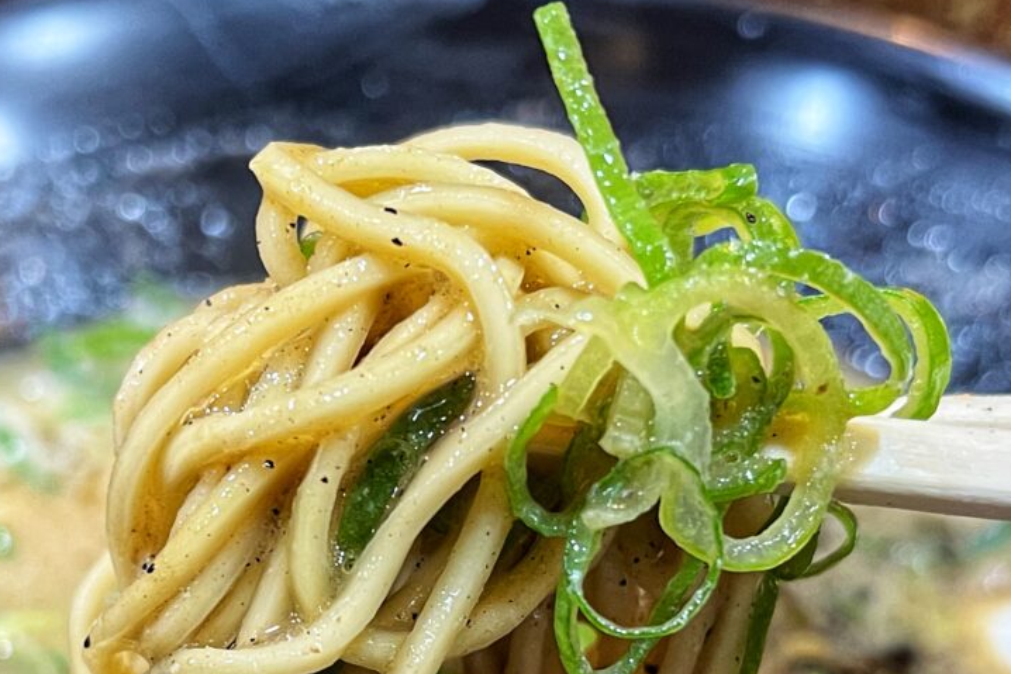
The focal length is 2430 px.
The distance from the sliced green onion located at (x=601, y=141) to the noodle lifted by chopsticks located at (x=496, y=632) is 4.3 centimeters.
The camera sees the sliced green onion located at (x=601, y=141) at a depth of 20.4 centimeters.
